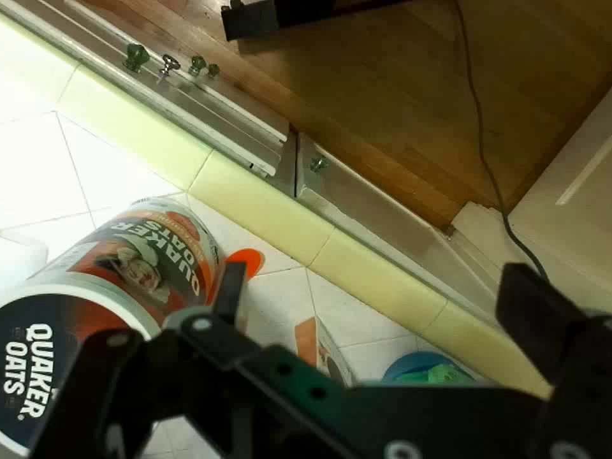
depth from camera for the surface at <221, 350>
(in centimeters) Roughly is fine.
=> 10 centimeters
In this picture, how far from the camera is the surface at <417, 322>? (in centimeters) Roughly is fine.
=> 54 centimeters
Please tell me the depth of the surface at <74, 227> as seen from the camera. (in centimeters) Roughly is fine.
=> 50 centimeters
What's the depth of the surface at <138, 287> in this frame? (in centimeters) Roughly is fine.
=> 31 centimeters
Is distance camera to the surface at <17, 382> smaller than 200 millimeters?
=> nope
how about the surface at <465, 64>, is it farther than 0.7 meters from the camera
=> yep
